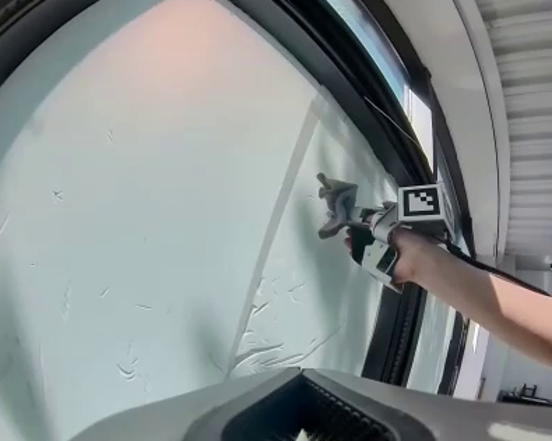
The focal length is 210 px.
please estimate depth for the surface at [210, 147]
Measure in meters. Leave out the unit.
0.272
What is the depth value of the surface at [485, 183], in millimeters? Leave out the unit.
1232
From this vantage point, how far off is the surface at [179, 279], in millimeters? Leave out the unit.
227
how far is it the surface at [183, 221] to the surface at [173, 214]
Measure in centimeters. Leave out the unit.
1.4
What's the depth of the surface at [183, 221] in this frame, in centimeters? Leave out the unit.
24.1
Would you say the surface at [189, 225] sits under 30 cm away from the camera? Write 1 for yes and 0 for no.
1
